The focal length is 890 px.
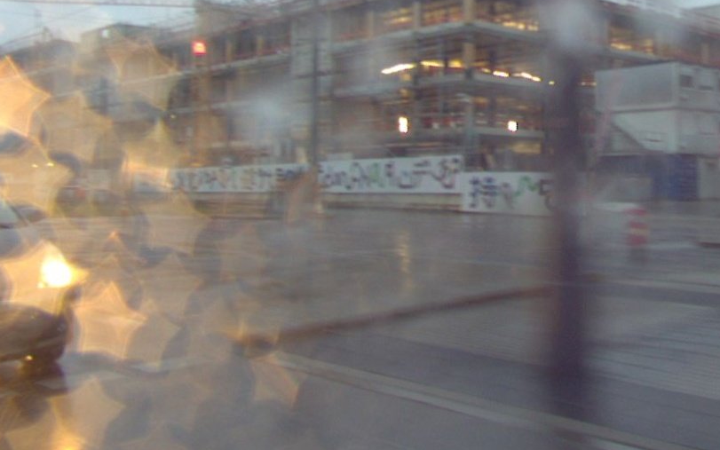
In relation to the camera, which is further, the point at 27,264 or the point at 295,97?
the point at 295,97

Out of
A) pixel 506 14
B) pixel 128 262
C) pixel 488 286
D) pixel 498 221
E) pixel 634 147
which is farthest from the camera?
pixel 506 14

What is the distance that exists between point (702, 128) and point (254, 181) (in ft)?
111

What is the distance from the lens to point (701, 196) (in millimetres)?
53246

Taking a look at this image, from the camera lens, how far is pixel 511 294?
9443 mm

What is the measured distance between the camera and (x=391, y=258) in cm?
1333

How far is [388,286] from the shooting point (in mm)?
10059

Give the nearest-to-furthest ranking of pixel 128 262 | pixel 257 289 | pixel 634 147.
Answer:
pixel 257 289
pixel 128 262
pixel 634 147

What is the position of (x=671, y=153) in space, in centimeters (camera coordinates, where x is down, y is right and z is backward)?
(-417, 1903, -5181)

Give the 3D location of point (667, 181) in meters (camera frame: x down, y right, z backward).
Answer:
(-2.51, 18.77, -52.04)

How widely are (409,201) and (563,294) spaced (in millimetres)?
41662

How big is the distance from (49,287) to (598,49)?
68646 mm

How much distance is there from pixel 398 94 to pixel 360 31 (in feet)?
36.2

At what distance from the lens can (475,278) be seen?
10.4 metres

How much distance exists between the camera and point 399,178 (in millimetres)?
52298

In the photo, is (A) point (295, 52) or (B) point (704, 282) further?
(A) point (295, 52)

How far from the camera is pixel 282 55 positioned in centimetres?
7977

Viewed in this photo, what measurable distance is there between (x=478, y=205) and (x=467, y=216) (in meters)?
0.79

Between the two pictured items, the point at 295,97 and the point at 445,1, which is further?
the point at 295,97

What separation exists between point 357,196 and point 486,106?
76.4 ft

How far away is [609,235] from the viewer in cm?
1387

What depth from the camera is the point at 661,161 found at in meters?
52.4

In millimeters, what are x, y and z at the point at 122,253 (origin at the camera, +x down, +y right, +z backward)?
(873, -7756, -31126)
